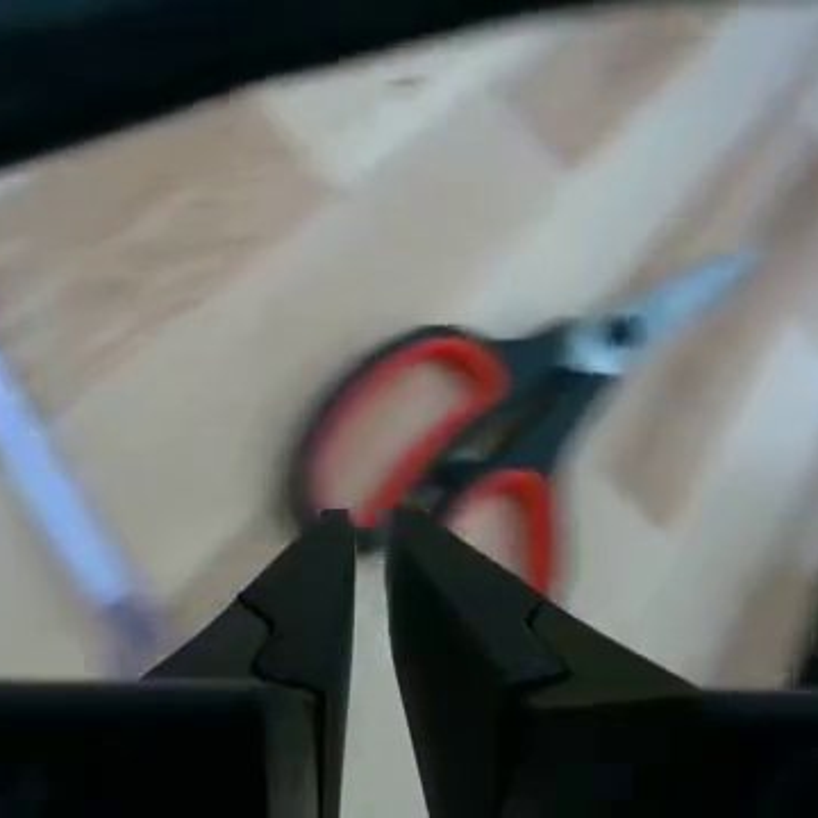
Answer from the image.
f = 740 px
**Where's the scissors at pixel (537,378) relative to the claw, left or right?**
Pretty sure it's right.

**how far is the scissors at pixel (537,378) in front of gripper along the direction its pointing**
Approximately 0.090 meters.

